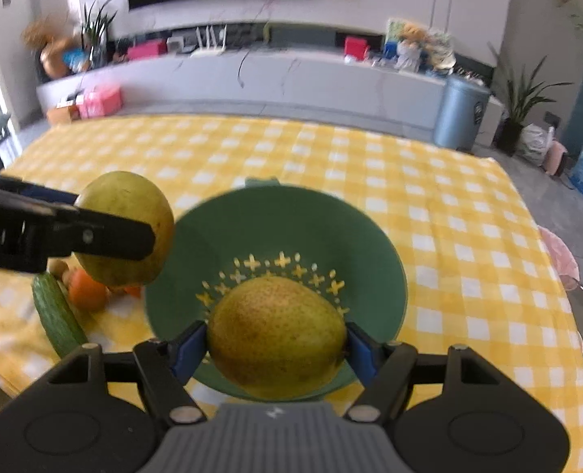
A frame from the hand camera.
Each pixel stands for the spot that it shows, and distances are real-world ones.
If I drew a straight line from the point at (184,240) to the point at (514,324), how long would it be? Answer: 37.3 cm.
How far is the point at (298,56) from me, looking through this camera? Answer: 151.2 cm.
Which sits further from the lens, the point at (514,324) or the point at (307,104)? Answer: The point at (307,104).
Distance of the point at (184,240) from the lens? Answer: 25.8 cm.
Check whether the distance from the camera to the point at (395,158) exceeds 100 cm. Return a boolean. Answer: False
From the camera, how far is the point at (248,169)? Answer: 45.4 cm.
